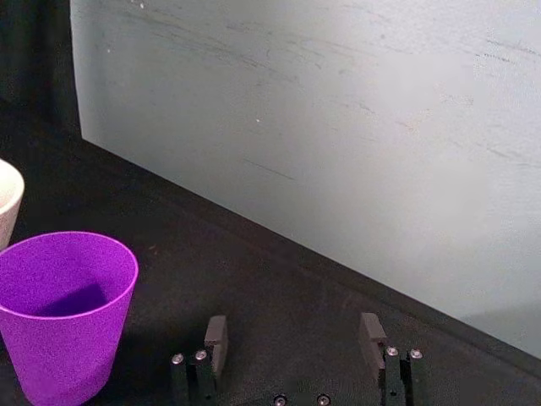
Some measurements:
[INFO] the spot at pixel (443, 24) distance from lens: 51.7 cm
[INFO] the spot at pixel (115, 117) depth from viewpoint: 84.3 cm
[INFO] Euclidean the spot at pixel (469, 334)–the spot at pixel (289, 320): 18.9 cm
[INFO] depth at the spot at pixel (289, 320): 30.1 cm
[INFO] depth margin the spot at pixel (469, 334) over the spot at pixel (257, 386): 8.9 cm
